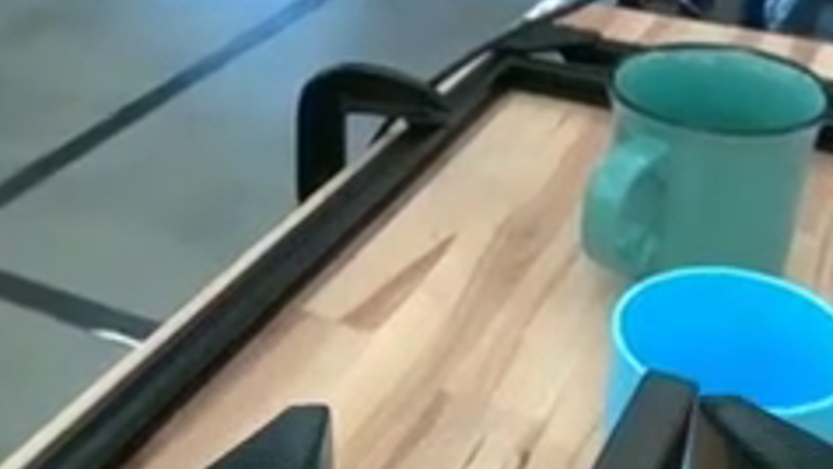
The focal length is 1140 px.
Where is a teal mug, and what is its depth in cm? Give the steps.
Pixel: (715, 183)
Endpoints: (612, 145), (803, 190)
Size in the image = sqrt((803 - 612)**2 + (190 - 145)**2) = 196 px
Real size ~ 9.7 cm
Depth = focal length * real size / size in the image = 1140 * 9.7 / 196 = 56.4 cm
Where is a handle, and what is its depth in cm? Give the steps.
Pixel: (621, 211)
Endpoints: (614, 269), (633, 134)
Size in the image = sqrt((633 - 614)**2 + (269 - 134)**2) = 136 px
Real size ~ 6.7 cm
Depth = focal length * real size / size in the image = 1140 * 6.7 / 136 = 56.2 cm
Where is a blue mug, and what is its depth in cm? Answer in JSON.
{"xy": [722, 327], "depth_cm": 43.3}
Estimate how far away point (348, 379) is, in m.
0.52
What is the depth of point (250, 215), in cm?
231.0
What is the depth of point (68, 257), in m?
2.16
